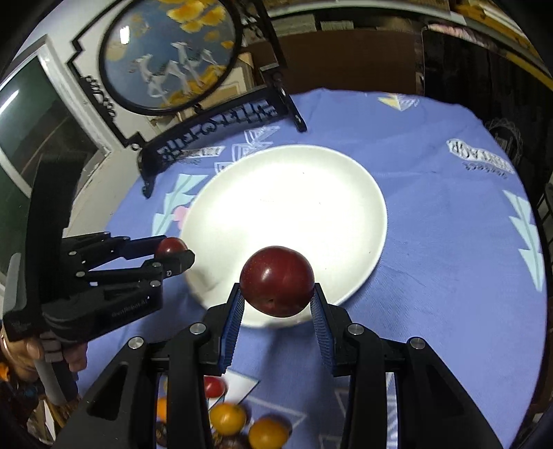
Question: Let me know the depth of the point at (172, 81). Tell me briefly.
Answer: 30.2 cm, roughly.

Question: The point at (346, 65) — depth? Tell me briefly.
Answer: Maybe 72.5 cm.

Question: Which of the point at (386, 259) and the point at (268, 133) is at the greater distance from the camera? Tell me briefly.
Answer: The point at (268, 133) is further away.

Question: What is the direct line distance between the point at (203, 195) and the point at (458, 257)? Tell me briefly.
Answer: roughly 34.9 cm

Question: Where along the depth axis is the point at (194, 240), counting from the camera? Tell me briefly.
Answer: About 27.1 cm.

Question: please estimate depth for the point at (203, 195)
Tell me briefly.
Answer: Close to 29.9 cm.

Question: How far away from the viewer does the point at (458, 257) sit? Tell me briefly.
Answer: I'd estimate 17.5 cm.

